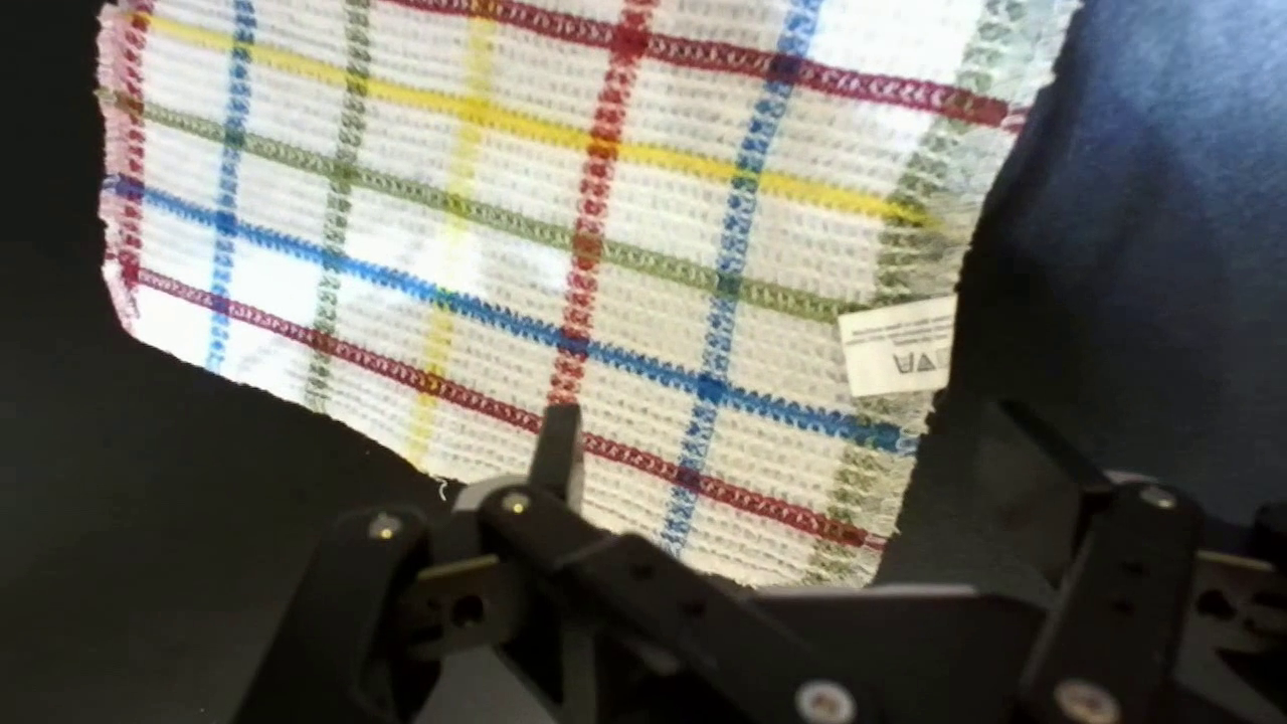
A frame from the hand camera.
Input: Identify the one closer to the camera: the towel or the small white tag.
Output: the small white tag
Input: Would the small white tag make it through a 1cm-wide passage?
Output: no
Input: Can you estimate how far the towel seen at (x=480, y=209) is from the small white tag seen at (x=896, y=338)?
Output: about 12cm
